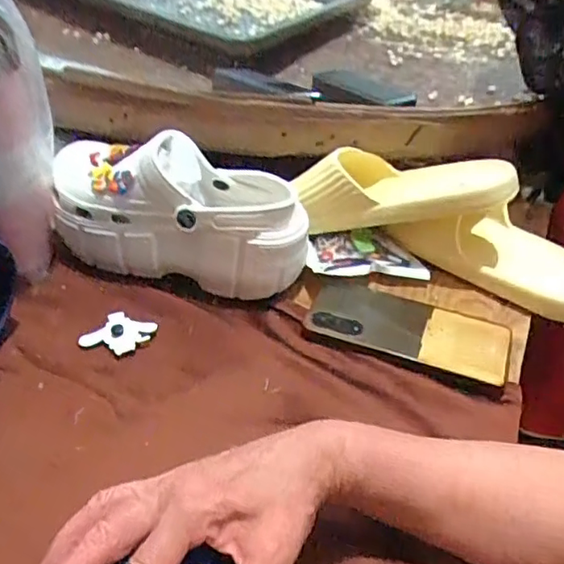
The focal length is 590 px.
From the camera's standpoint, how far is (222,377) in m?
0.451

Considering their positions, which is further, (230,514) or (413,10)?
(413,10)

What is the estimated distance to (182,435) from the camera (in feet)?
1.348

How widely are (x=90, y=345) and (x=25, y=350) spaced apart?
5.1 cm

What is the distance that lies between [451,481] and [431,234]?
0.264 m

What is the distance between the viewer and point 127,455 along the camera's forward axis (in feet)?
1.300

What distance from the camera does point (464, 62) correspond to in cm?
88.1

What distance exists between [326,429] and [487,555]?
116mm

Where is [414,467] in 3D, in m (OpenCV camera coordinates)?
(0.074, 0.104, 0.328)

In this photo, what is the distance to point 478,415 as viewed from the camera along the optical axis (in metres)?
0.432

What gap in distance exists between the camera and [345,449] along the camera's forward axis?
0.322 m

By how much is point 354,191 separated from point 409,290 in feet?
0.329

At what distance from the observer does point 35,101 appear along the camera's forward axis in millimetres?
461

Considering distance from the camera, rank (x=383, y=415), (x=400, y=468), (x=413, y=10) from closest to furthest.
1. (x=400, y=468)
2. (x=383, y=415)
3. (x=413, y=10)

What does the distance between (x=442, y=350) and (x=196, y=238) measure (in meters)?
0.219

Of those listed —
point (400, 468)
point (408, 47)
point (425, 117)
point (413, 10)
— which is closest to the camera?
point (400, 468)

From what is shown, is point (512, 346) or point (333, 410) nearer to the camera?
point (333, 410)

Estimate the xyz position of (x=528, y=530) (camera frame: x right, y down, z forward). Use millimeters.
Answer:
(137, 139, 327)

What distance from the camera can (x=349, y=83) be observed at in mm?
678

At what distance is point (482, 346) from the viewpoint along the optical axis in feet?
1.541

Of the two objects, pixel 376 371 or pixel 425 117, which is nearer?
pixel 376 371

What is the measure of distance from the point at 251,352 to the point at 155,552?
0.713 ft

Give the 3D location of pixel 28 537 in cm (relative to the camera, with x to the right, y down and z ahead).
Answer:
(-15.3, 15.4, 35.3)
